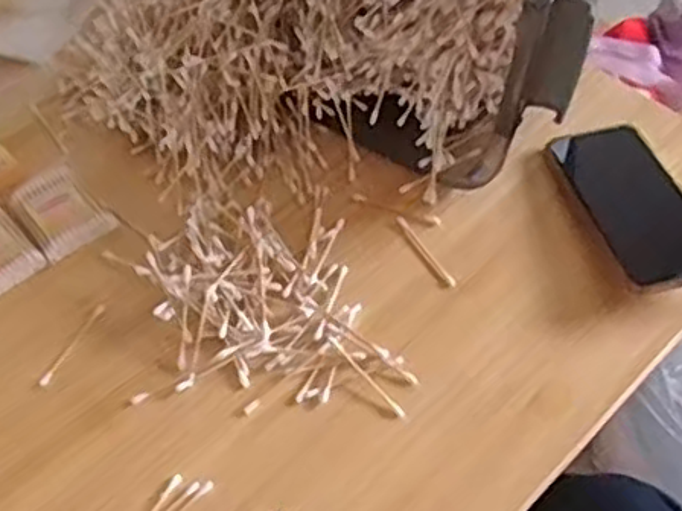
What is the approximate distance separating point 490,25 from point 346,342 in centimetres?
25.2

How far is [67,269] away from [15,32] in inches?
10.78

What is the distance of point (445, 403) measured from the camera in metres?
0.588

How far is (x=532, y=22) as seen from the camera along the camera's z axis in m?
0.559

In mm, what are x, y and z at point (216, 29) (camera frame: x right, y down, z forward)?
(-101, -183, 710)

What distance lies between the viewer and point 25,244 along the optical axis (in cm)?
65.2

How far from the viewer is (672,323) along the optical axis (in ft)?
2.004

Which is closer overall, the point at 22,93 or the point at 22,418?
the point at 22,418

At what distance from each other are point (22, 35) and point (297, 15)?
0.847 ft

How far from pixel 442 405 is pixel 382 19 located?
0.997 ft

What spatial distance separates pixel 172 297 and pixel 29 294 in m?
0.111

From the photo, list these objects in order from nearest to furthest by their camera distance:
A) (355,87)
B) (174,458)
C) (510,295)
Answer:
(174,458) → (510,295) → (355,87)

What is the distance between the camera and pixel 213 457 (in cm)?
56.5

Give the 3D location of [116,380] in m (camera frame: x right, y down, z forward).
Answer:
(-0.153, 0.086, 0.596)

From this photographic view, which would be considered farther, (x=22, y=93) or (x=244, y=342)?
(x=22, y=93)

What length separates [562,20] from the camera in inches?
22.45

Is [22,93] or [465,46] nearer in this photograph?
[465,46]

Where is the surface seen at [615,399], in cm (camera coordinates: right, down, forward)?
(18.0, 9.4, 58.5)

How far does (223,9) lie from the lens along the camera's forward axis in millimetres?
714

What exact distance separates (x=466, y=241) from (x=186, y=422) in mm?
245

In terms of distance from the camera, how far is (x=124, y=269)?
2.122 feet

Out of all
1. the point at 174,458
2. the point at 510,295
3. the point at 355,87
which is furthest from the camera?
the point at 355,87

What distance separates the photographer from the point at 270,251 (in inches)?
25.03
